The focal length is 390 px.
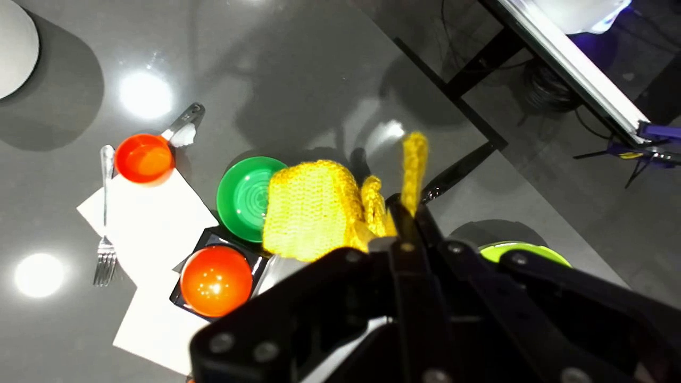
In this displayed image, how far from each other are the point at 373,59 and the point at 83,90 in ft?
1.452

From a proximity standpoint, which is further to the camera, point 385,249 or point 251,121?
point 251,121

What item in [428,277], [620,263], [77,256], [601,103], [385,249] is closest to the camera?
[428,277]

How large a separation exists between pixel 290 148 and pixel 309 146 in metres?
0.029

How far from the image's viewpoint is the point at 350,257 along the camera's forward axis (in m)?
0.118

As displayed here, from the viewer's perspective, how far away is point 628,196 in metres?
1.656

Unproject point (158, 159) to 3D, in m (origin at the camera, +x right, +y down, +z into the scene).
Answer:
(-0.267, -0.046, 0.570)

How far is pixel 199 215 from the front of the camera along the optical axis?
584 millimetres

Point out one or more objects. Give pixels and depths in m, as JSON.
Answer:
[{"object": "fork", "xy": [106, 213], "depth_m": 0.581}]

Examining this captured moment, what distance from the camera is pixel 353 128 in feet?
1.972

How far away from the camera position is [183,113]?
590mm

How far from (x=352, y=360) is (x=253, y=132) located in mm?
545

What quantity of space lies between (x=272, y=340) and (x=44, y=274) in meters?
0.656

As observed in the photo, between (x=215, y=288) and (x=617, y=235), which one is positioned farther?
(x=617, y=235)

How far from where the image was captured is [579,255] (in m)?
0.610

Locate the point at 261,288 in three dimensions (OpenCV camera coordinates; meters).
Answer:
(-0.118, 0.144, 0.579)

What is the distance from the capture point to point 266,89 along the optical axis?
600 mm

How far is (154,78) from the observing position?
1.952ft
